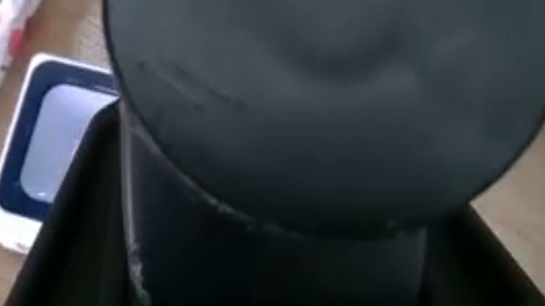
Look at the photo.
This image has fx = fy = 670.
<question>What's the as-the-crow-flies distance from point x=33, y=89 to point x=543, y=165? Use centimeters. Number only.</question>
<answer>31.9</answer>
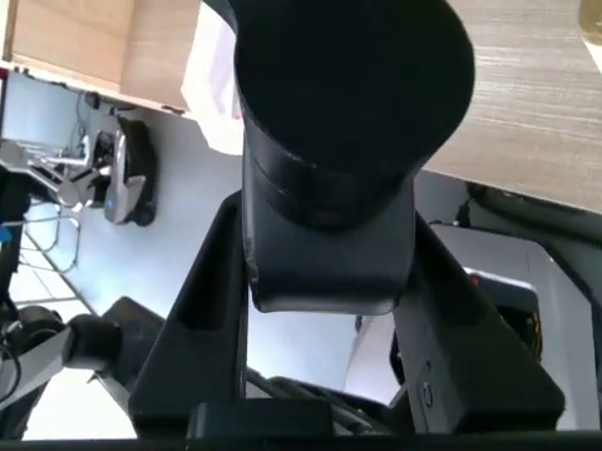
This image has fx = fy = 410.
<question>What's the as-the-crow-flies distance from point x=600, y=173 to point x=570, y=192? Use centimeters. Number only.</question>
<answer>2.7</answer>
